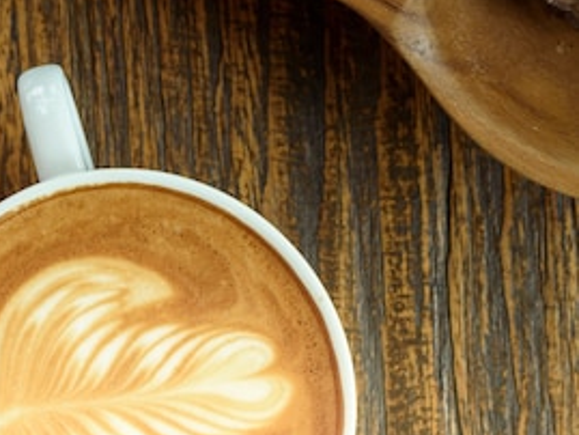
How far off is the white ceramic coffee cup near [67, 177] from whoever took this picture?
19 inches
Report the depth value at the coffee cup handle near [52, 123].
19 inches
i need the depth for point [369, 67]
21 inches
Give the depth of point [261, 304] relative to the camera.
19 inches
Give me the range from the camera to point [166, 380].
19 inches
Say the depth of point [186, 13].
21 inches
